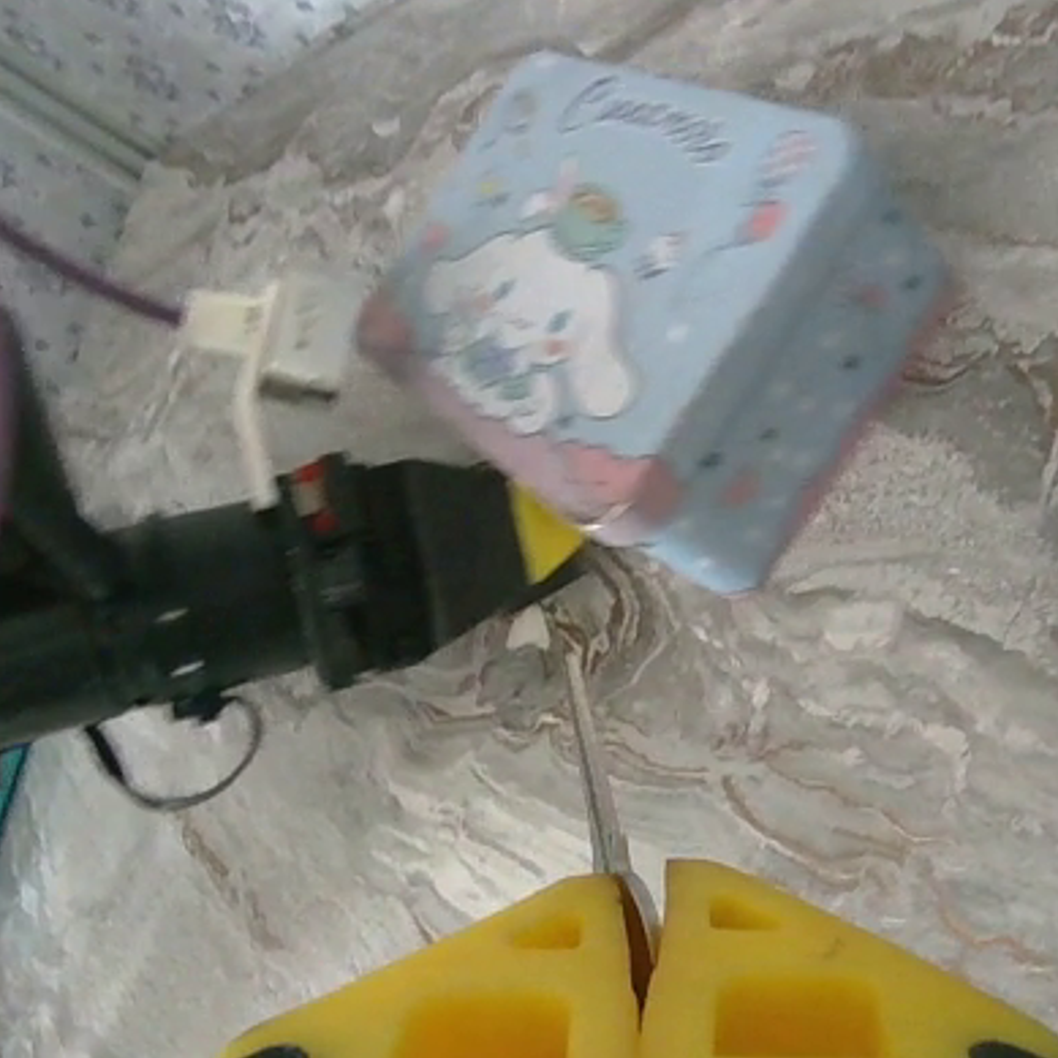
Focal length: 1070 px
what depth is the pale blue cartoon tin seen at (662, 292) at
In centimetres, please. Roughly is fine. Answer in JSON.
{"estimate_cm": 28}
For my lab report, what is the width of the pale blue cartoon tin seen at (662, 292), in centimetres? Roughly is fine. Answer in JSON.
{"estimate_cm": 15}
